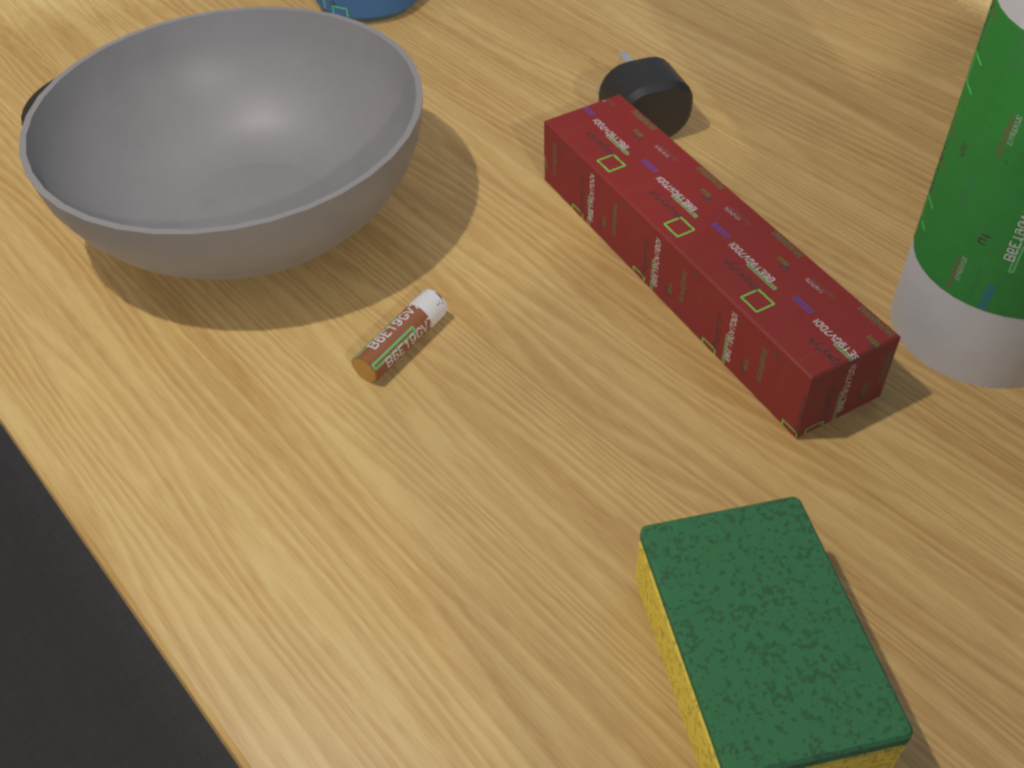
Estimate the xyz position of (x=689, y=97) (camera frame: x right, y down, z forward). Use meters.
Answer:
(0.092, -0.149, 0.539)

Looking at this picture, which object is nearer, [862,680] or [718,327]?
[862,680]

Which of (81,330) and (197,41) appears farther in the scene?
(197,41)

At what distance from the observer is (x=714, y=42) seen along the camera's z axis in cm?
62.2

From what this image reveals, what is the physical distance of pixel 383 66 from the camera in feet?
1.720

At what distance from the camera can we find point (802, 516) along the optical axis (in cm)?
35.4

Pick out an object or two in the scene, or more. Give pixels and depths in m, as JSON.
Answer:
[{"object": "box", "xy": [719, 266], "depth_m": 0.434}, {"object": "battery", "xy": [399, 336], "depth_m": 0.446}]

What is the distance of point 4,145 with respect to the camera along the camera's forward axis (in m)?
0.573

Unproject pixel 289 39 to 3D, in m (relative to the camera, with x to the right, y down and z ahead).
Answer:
(-0.117, -0.182, 0.547)

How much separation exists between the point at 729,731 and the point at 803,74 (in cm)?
41.7

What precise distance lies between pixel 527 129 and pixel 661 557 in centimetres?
30.0

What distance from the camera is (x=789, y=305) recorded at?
417mm

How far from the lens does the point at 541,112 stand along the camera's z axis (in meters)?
0.578

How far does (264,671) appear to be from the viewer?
1.172 feet

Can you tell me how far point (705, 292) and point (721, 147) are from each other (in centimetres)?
14.8

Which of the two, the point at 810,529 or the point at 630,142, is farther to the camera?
the point at 630,142

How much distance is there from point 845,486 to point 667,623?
10.9 cm

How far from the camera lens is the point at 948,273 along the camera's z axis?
40.9 cm
